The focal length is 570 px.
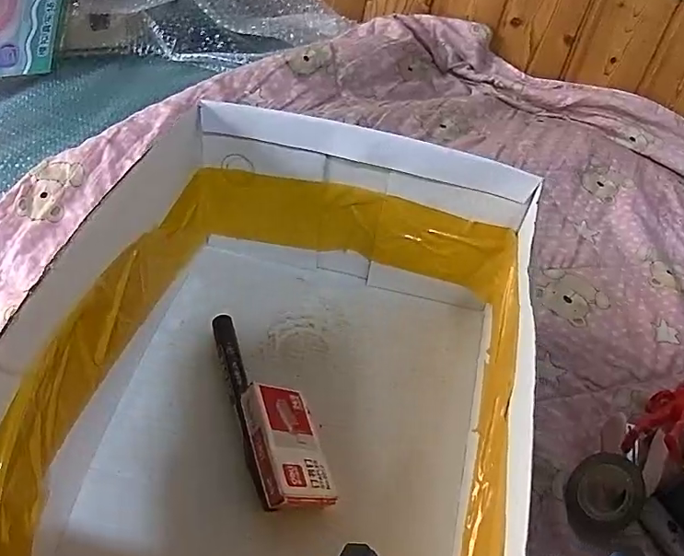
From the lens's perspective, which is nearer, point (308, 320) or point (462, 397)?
point (462, 397)

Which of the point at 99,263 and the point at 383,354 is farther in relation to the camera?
the point at 383,354

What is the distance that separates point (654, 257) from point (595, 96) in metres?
0.225

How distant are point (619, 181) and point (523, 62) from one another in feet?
0.688

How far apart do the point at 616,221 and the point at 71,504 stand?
0.507 metres

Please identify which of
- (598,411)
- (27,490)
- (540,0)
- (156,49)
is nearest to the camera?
(27,490)

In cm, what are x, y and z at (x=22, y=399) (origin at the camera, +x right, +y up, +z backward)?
(-14.9, -4.3, -22.6)

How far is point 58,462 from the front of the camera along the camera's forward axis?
26.3 centimetres

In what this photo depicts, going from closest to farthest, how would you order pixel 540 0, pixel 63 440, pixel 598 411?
pixel 63 440
pixel 598 411
pixel 540 0

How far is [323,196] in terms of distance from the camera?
36.9 centimetres

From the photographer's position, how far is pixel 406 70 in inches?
24.44

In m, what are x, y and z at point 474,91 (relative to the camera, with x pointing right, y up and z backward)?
(0.143, 0.226, -0.637)

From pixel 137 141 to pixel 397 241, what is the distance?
26.1 centimetres

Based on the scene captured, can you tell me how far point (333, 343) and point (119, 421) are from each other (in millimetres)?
146

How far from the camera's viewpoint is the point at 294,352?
0.360 m

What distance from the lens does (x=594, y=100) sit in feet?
1.913

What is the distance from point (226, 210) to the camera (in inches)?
15.69

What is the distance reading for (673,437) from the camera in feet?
0.974

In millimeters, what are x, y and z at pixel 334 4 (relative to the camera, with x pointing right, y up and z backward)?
(-32, 379, -720)

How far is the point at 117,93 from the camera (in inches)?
24.69

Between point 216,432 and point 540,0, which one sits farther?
point 540,0

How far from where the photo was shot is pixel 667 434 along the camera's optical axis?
29.9cm

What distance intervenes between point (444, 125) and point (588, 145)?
160 mm
